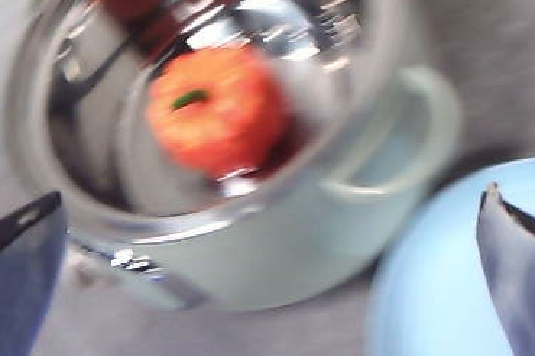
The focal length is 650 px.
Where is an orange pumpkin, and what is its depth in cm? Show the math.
Pixel: (220, 107)
Opposite edges: (188, 53), (248, 173)
Size in pixels = √((248 - 188)² + (173 - 53)²) = 134 px
True size ≈ 8.0 cm
Depth = focal length · true size / size in pixels = 650 · 8.0 / 134 = 38.8 cm
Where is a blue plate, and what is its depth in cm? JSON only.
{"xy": [479, 319], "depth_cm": 35.2}
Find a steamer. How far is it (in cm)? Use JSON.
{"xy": [234, 261], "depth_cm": 31.3}
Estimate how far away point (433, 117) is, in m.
0.305
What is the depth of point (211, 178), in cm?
41.7
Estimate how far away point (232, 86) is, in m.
0.366
